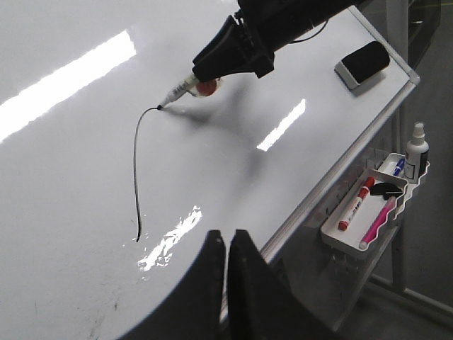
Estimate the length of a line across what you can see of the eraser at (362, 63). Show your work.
Physical size ≈ 5.2 cm
Opposite edges: (354, 51), (371, 76)
Size in pixels = √((371 − 354)² + (76 − 51)²) = 30 px
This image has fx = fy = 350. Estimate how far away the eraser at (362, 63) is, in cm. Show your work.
Depth = focal length × physical size / size in pixels = 350 × 5.2 / 30 = 60.7 cm
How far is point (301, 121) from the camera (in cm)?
53.1
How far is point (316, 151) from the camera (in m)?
0.522
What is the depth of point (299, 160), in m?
0.504
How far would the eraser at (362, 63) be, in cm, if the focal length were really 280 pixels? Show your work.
Depth = focal length × physical size / size in pixels = 280 × 5.2 / 30 = 48.5 cm
